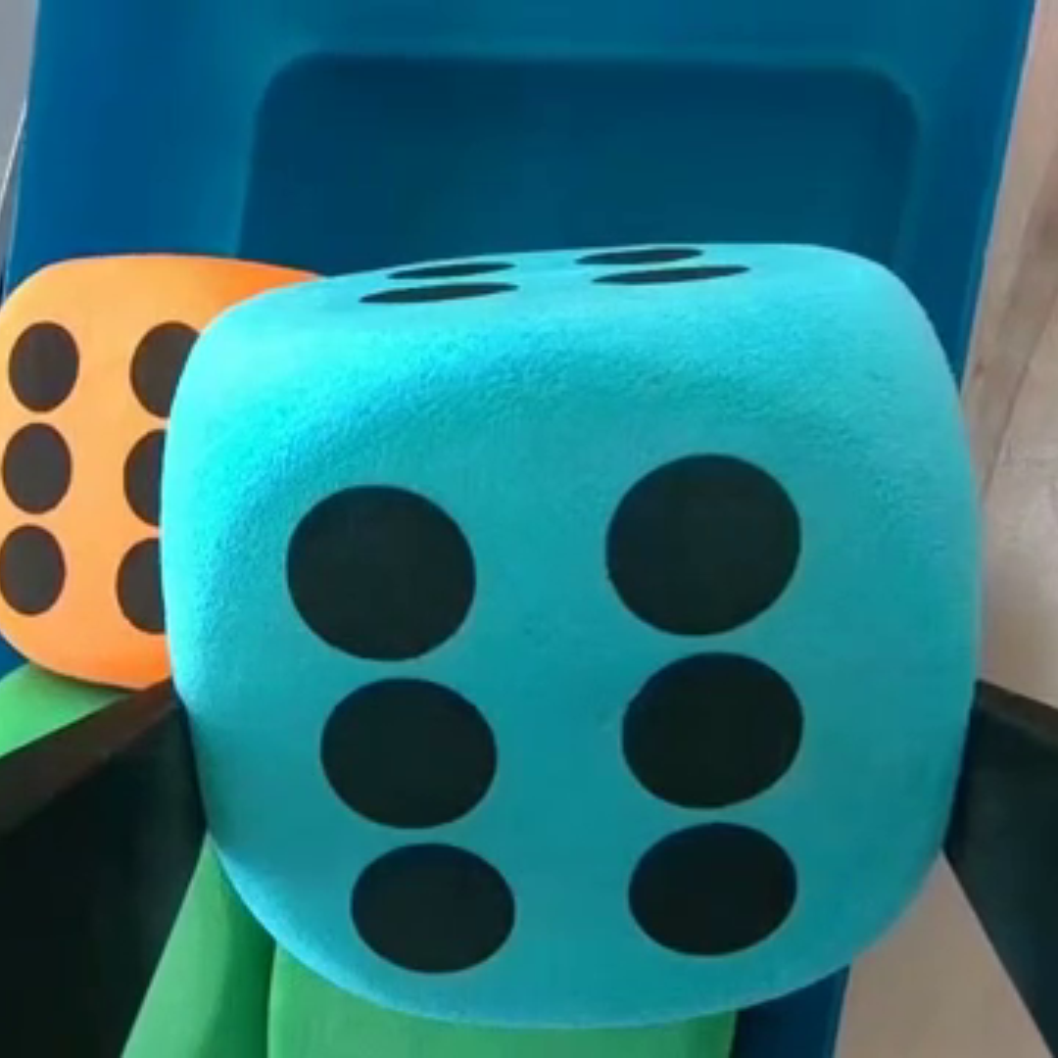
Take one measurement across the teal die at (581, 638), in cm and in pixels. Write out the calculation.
Real size ≈ 7.6 cm
Endpoints: (172, 662), (976, 616)
Apparent size = √((976 - 172)² + (662 - 616)²) = 805 px
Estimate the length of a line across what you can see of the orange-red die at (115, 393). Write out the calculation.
Real size ≈ 7.8 cm
Endpoints: (21, 651), (166, 254)
Apparent size = √((166 - 21)² + (651 - 254)²) = 423 px
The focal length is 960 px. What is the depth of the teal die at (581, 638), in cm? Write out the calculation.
Depth = focal length · real size / apparent size = 960 · 7.6 / 805 = 9.1 cm
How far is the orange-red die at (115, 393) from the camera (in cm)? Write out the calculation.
Depth = focal length · real size / apparent size = 960 · 7.8 / 423 = 17.7 cm
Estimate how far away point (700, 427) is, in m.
0.082
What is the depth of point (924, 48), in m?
0.205
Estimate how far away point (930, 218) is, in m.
0.199
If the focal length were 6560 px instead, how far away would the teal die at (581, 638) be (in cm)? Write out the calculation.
Depth = focal length · real size / apparent size = 6560 · 7.6 / 805 = 61.9 cm
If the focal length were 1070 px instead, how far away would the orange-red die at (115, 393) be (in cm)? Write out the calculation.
Depth = focal length · real size / apparent size = 1070 · 7.8 / 423 = 19.7 cm
